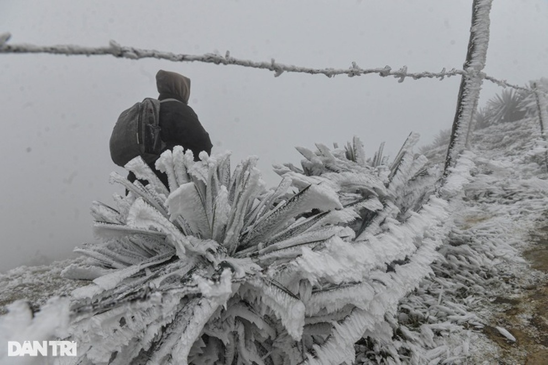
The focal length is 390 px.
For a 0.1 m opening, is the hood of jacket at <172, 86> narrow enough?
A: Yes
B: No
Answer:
B: No
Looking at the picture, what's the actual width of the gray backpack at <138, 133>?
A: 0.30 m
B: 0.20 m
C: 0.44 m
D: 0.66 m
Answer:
A: 0.30 m
